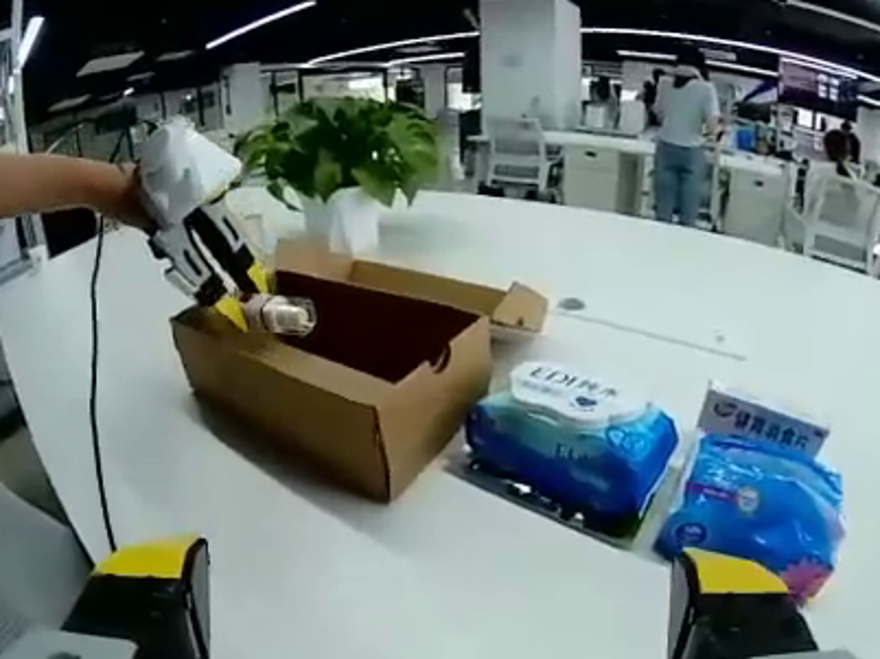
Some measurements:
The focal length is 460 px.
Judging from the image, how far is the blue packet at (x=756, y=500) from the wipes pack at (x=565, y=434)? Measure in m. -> 0.141 m.
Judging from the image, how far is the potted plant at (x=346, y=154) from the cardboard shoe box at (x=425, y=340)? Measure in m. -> 0.456 m.
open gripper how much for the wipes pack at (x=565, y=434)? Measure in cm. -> 9.2 cm.
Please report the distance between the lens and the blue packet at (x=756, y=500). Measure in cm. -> 23.1 cm.
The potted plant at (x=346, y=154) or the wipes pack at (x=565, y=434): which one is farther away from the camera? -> The potted plant.
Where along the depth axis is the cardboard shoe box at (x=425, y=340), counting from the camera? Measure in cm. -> 44.0 cm.
